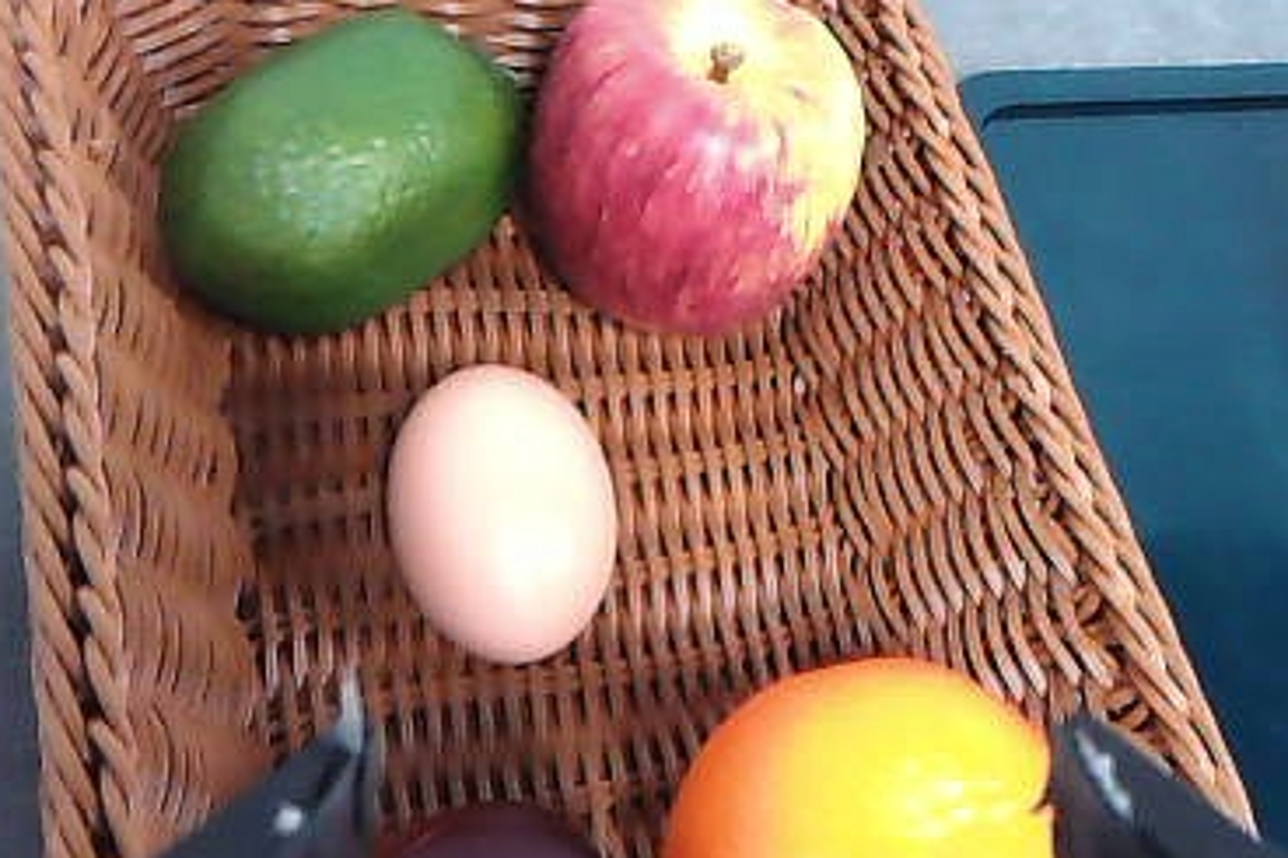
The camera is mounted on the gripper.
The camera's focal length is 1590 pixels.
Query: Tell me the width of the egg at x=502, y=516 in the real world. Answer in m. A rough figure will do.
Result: 0.04 m
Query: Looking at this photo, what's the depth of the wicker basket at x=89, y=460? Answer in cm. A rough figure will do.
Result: 26 cm
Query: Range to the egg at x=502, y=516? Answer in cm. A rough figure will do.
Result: 30 cm
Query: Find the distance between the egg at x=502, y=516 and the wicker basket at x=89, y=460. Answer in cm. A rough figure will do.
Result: 7 cm
